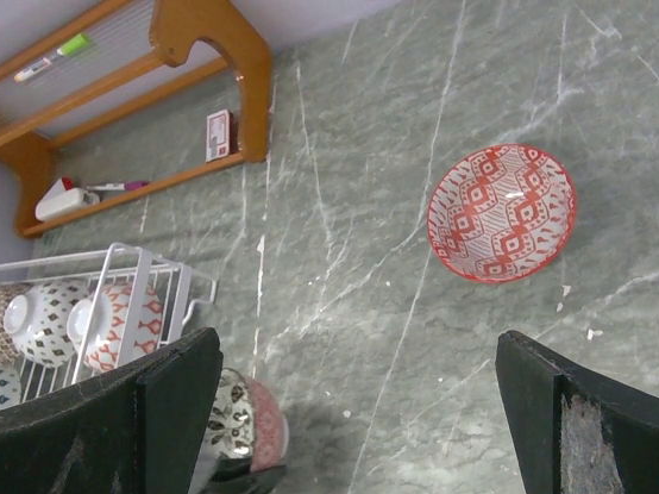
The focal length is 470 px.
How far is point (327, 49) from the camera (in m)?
0.598
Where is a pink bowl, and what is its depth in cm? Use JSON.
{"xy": [502, 211], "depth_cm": 42.1}
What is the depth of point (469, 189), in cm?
41.8
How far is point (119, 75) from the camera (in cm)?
50.0
